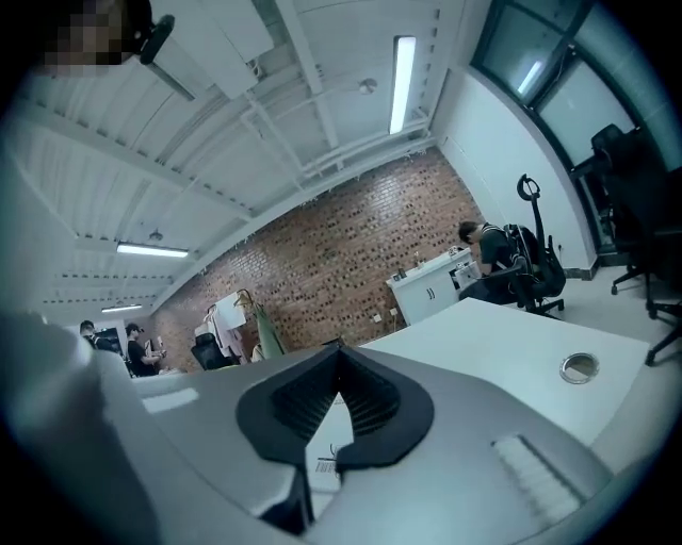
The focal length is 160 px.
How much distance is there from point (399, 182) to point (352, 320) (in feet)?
7.034

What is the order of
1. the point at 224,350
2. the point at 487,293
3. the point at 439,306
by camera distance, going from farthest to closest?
1. the point at 224,350
2. the point at 439,306
3. the point at 487,293

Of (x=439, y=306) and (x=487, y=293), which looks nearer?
(x=487, y=293)

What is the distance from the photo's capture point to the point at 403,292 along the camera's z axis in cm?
167.0

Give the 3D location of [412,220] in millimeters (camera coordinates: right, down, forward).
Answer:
(1007, -656, 2103)

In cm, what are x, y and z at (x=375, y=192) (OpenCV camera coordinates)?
(50.6, -111.1, 221.1)

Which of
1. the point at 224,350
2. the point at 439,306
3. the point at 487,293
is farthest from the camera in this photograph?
the point at 224,350

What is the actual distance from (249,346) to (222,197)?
2.469 metres

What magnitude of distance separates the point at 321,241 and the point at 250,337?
206.4cm

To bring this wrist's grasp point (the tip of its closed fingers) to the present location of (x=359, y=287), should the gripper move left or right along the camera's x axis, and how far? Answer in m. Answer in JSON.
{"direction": "right", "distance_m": 0.261}

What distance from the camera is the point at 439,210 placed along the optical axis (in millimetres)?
2041

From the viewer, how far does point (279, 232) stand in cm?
244.3

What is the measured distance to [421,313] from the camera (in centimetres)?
162.4

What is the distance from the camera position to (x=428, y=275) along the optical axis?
1.619m

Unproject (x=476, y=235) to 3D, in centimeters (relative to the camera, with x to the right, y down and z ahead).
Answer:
(113.2, -26.5, 109.5)

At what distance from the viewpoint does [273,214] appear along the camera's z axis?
96.61 inches

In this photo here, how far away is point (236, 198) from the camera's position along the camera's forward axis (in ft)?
7.014

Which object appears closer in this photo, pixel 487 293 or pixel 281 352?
pixel 487 293

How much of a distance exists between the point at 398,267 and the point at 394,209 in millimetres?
837

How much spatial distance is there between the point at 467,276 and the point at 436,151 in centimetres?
211.0

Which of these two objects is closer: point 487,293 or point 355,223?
point 487,293

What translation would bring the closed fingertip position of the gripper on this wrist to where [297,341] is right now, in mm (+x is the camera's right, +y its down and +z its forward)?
(-670, 1099, 2222)

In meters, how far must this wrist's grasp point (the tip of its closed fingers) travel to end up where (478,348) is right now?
0.376

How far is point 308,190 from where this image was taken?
226.6 centimetres

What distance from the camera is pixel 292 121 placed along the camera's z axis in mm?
1401

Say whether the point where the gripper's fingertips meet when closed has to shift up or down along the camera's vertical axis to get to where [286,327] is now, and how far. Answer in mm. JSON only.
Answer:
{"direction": "down", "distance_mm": 893}

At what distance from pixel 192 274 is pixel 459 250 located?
478.2cm
